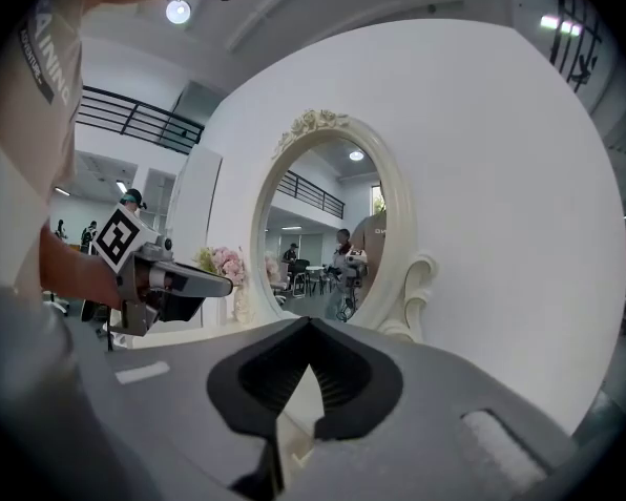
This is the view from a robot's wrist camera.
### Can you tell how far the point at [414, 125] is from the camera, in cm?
Approximately 24.5 centimetres.

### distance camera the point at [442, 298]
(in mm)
215 millimetres.

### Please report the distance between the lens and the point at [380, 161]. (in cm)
The depth is 27.7 centimetres.

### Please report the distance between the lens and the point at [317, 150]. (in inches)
Estimated at 17.4 inches.

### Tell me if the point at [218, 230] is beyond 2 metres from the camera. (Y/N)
N

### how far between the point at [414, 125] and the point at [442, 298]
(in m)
0.341 metres or so.

